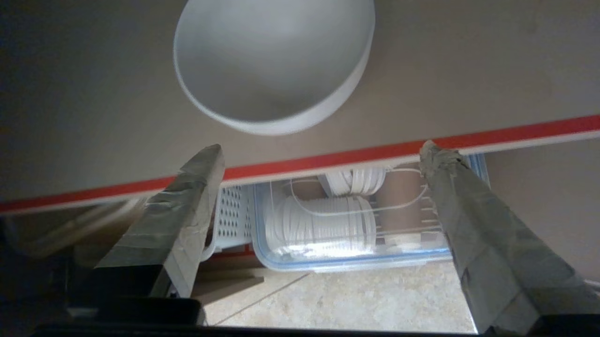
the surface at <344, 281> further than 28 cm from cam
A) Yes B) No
A) Yes
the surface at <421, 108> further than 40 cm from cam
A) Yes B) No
B) No
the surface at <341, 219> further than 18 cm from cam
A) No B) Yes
B) Yes
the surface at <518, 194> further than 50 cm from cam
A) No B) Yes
A) No
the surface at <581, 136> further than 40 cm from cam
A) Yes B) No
B) No
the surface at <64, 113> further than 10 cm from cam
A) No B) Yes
B) Yes
